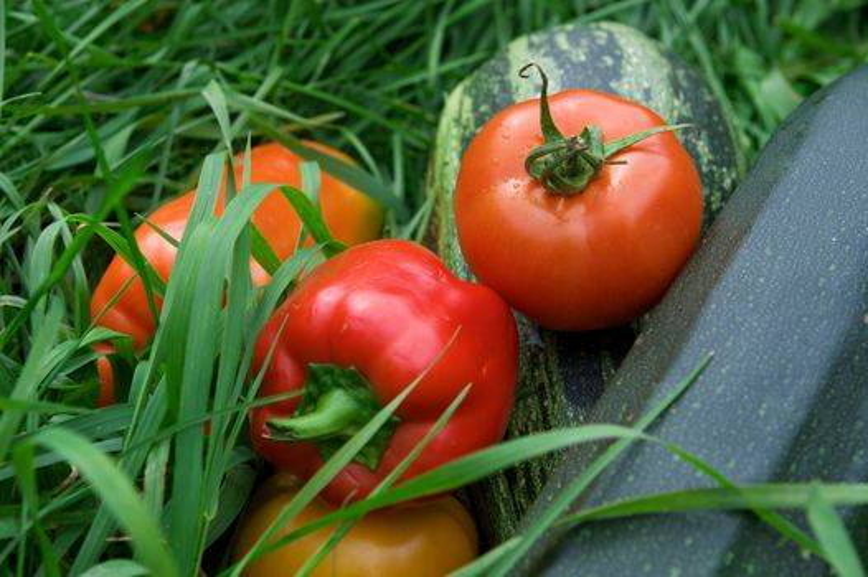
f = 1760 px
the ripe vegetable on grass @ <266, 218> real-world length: 0.103 m
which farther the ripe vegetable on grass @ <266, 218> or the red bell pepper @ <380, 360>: The ripe vegetable on grass
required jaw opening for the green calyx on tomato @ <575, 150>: 0.046 m
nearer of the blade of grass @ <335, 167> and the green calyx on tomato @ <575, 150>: The green calyx on tomato
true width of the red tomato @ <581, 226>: 0.074 m
